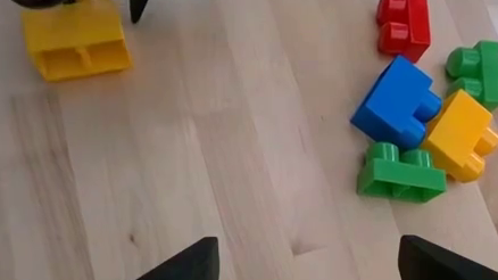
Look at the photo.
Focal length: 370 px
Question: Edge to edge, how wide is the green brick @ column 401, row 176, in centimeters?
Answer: 4.1 centimeters.

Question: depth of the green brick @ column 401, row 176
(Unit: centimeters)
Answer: 28.7 centimeters.

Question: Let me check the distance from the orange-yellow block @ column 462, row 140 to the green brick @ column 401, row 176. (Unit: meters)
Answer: 0.069 meters.

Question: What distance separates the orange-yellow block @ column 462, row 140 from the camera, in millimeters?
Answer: 309 millimeters.

